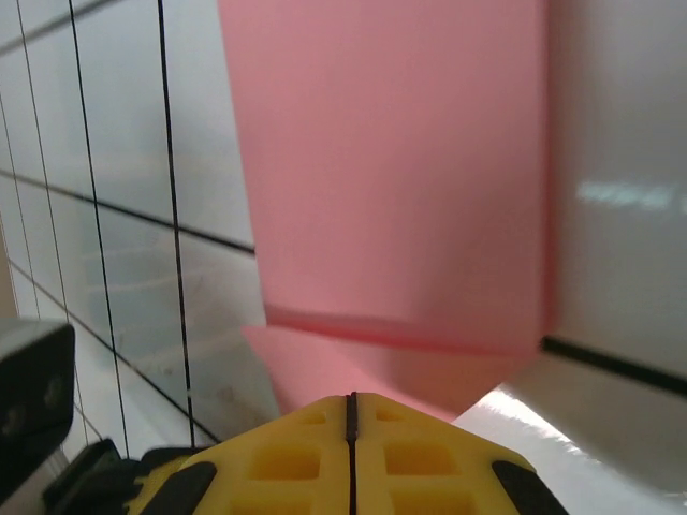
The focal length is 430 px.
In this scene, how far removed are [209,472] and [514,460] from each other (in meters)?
0.045

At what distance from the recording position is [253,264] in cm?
15.5

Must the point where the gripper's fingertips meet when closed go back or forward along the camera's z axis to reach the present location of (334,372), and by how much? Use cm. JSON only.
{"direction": "forward", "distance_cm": 4.1}

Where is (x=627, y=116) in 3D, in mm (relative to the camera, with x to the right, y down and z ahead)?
(49, -25, 73)

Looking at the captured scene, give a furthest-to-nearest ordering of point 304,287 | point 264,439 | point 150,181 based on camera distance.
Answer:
1. point 150,181
2. point 304,287
3. point 264,439

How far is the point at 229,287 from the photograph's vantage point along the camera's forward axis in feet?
0.557

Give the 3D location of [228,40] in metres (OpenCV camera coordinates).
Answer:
(-0.039, -0.075, 0.142)

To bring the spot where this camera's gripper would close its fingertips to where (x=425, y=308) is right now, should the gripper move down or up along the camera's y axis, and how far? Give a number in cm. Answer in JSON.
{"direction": "up", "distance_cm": 2.3}

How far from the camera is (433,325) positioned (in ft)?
0.348

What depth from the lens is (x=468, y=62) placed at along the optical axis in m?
0.090

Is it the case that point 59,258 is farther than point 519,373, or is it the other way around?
point 59,258

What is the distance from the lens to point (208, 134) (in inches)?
6.29

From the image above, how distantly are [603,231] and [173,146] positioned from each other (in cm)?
16.3

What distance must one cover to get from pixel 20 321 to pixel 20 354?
0.018 m

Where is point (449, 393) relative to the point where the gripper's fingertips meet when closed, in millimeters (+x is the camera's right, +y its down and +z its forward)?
(25, -1, 14)

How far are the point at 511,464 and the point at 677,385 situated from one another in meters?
0.038

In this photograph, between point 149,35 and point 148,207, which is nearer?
point 149,35

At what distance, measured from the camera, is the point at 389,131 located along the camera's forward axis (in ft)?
0.347

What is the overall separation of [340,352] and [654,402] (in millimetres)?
78

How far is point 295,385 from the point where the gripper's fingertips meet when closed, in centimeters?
6.1

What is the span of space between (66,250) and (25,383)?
0.229 m

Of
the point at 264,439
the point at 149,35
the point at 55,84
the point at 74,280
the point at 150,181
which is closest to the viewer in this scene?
the point at 264,439

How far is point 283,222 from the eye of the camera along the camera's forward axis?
0.140 meters

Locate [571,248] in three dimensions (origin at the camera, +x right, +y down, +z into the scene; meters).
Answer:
(0.045, -0.003, 0.083)

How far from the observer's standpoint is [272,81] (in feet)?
0.430

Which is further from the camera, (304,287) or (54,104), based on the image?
(54,104)

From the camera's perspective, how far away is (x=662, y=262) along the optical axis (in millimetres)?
73
